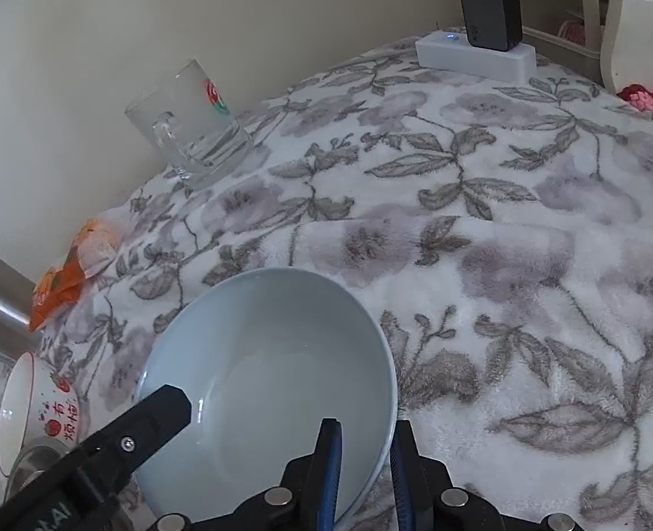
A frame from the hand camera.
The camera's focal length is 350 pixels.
(1) Is the spot at (244, 199) less than 70 centimetres from the camera?
Options: Yes | No
Solution: Yes
(2) how far away is the spot at (524, 179) from the camera in this shot
Options: 11.5 centimetres | 19.0 centimetres | 51.5 centimetres | 31.2 centimetres
Solution: 19.0 centimetres
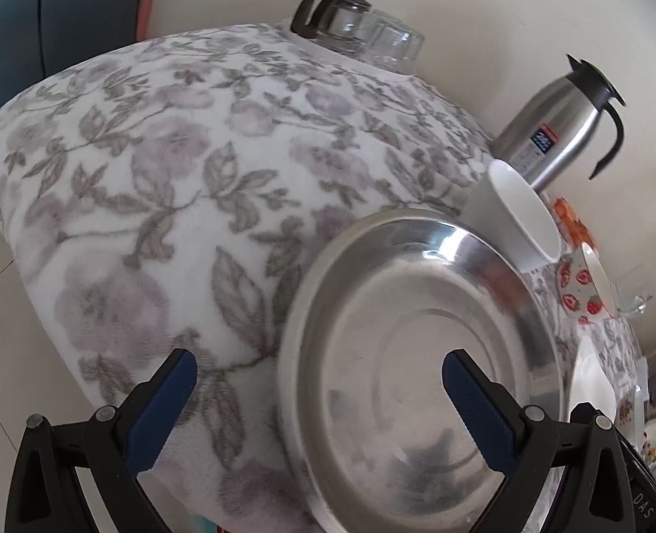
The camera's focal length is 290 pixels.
(3) Is the spot at (210, 78) less than 14 centimetres from the camera?
Options: No | Yes
Solution: No
(4) how far away is the spot at (176, 61) from the camera in this shot
Options: 25.1 centimetres | 12.2 centimetres | 51.7 centimetres | 106.7 centimetres
Solution: 25.1 centimetres
